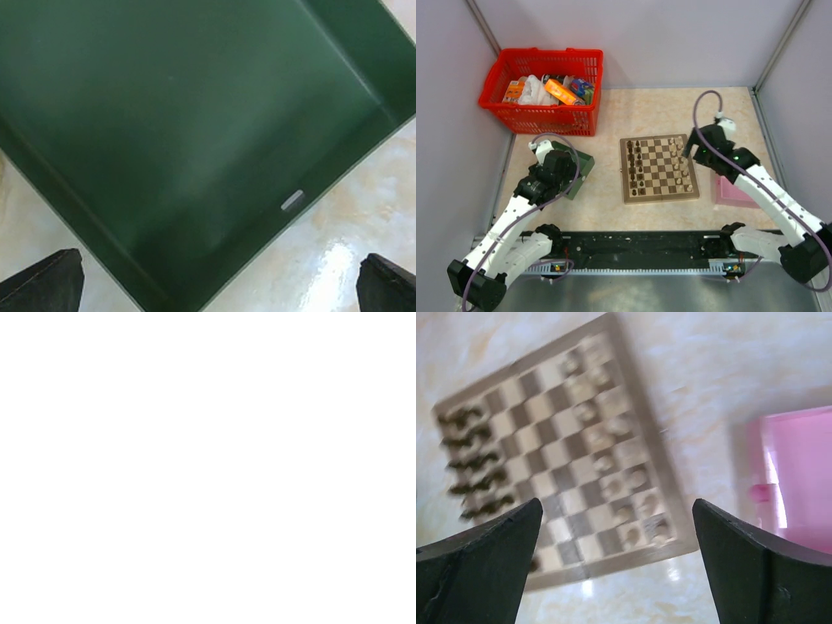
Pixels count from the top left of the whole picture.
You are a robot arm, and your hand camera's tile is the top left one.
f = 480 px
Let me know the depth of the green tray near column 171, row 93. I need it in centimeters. Maybe 28.2 cm.
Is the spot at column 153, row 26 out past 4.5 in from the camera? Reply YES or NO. YES
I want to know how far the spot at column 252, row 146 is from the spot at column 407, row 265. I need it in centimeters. My estimate is 12.5 cm.
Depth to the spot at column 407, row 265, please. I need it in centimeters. It's 29.5 cm away.
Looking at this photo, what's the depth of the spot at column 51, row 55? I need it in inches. 10.8 in from the camera.
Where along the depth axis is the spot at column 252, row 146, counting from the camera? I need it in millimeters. Somewhere near 285 mm.
